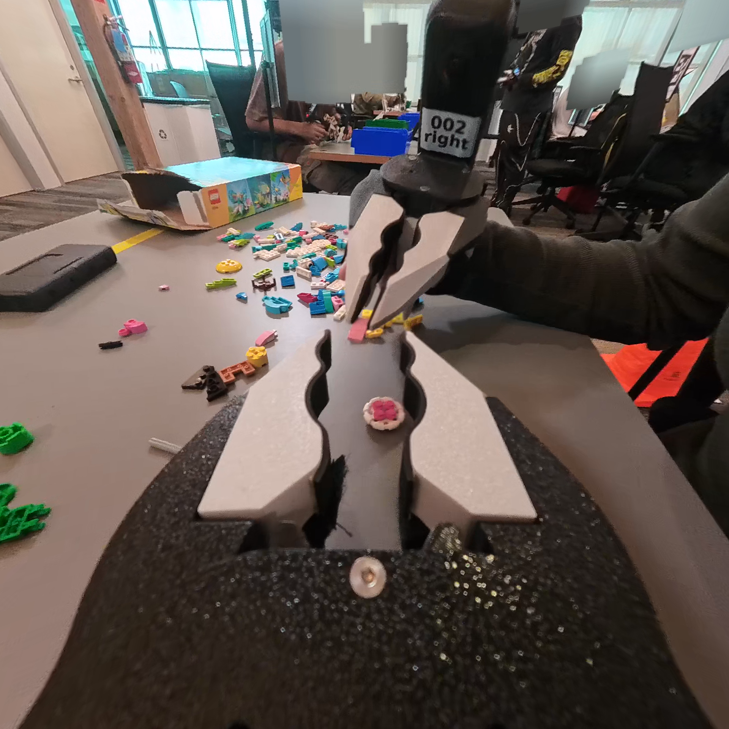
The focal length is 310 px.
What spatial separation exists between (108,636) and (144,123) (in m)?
4.061

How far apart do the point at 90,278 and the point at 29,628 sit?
0.355 meters

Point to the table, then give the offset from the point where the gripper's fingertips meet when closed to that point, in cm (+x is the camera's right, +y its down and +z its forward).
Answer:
[118, 394], offset (-18.0, 3.7, 7.1)

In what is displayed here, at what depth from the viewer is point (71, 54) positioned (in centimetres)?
340.1

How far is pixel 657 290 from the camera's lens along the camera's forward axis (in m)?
0.280

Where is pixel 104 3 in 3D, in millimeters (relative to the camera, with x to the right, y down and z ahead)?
(-1993, -2771, 2346)

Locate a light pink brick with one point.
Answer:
(358, 330)

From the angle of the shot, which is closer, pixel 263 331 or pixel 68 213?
pixel 263 331

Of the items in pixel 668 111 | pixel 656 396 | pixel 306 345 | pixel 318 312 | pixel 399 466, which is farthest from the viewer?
pixel 668 111

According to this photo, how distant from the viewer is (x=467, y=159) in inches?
8.84

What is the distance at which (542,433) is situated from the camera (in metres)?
0.211

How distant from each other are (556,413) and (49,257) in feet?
1.755

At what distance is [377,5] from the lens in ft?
15.858

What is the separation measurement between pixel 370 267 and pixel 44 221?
12.039 feet

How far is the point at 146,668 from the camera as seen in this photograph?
0.041 m

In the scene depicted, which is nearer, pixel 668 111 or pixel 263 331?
pixel 263 331

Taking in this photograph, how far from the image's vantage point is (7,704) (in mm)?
110

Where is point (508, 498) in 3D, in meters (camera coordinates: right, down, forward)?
(0.031, 0.029, 0.066)

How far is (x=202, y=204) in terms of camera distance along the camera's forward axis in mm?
474
